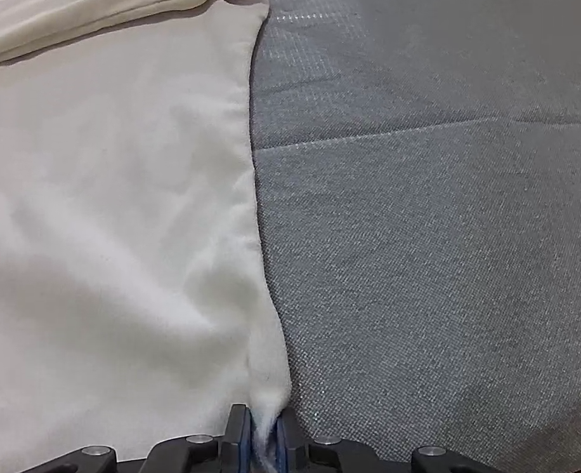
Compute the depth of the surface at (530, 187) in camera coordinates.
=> Close to 0.219 m.
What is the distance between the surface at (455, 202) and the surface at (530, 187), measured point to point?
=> Estimated: 0.046 m.
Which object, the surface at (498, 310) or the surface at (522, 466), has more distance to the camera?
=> The surface at (498, 310) is further.
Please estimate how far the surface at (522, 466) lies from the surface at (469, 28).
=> ~0.276 m
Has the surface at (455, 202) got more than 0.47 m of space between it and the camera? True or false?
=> false
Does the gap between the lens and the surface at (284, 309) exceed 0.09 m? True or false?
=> true
